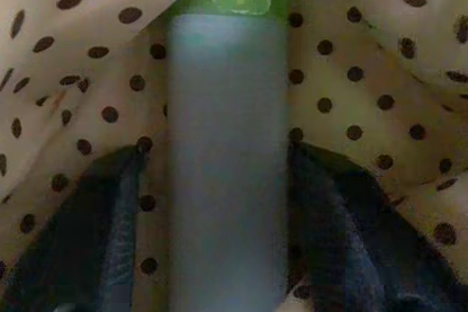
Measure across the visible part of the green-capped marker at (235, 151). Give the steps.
Physical span ≈ 2.4 cm
Opposite edges: (170, 151), (286, 152)
Apparent span = √((286 - 170)² + (152 - 151)²) = 116 px
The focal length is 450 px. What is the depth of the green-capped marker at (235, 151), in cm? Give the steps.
Depth = focal length × physical span / apparent span = 450 × 2.4 / 116 = 9.3 cm
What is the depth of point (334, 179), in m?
0.076
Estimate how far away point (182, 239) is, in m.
0.090
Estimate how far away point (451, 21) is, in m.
0.073
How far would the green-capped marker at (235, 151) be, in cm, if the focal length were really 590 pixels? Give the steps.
Depth = focal length × physical span / apparent span = 590 × 2.4 / 116 = 12.2 cm
